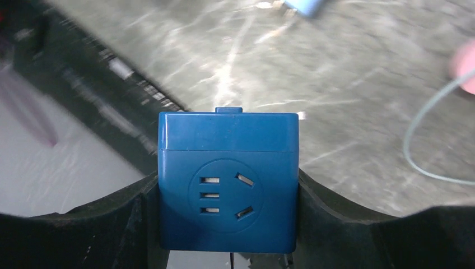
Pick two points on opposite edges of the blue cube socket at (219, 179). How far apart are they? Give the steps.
Actual span ≈ 5.6 cm
Opposite edges: (158, 178), (297, 181)
Span in pixels = √((297 − 158)² + (181 − 178)²) = 139 px
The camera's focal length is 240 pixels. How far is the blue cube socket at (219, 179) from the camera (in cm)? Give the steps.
Depth = focal length × actual span / span in pixels = 240 × 5.6 / 139 = 9.7 cm
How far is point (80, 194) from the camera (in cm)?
40.0
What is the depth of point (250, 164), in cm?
9.5
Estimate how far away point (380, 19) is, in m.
0.19
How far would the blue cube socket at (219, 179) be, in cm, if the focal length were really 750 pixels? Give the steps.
Depth = focal length × actual span / span in pixels = 750 × 5.6 / 139 = 30.2 cm
